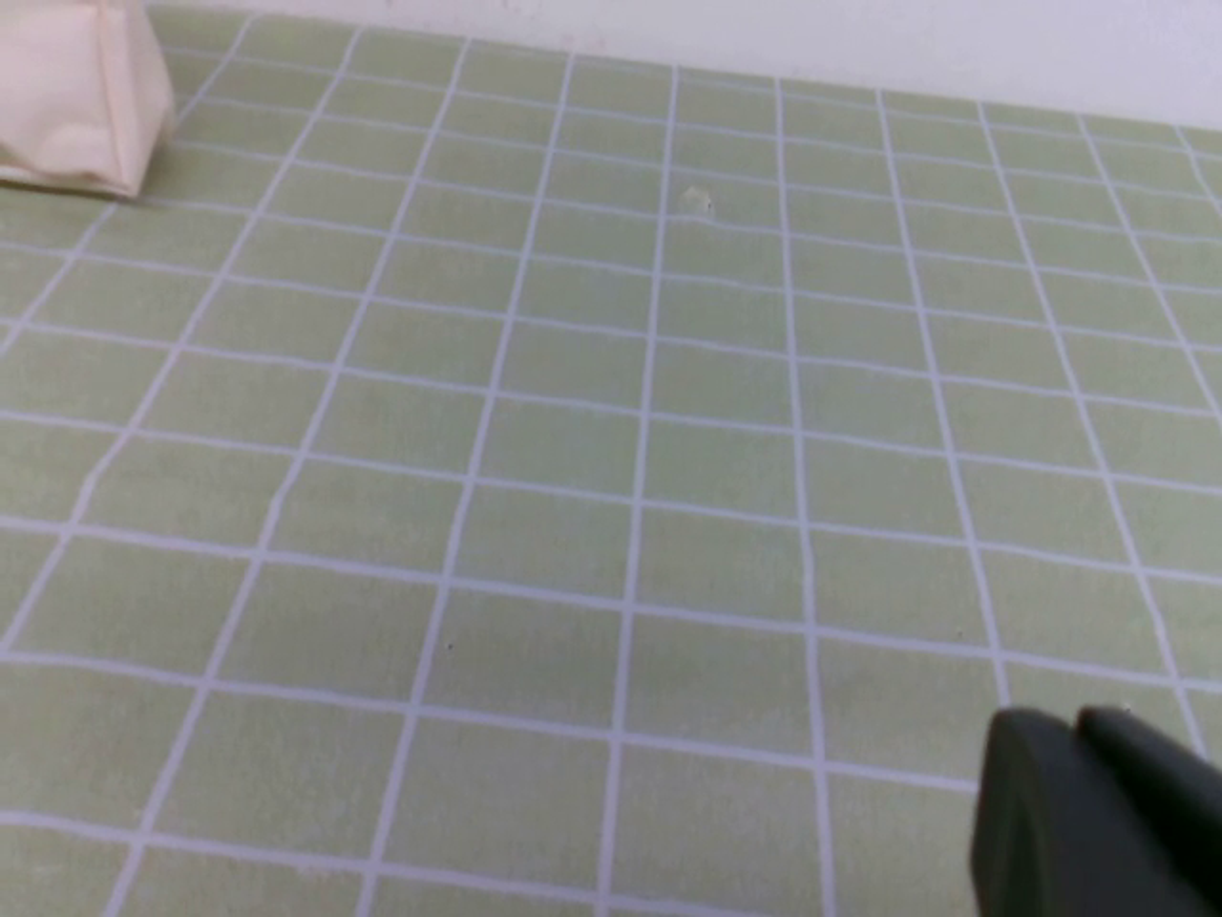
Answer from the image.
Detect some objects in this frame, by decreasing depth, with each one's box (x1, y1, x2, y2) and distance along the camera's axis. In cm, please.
1. small clear plastic object: [680, 185, 716, 220]; 43.0 cm
2. beige fabric bag: [0, 0, 174, 197]; 35.3 cm

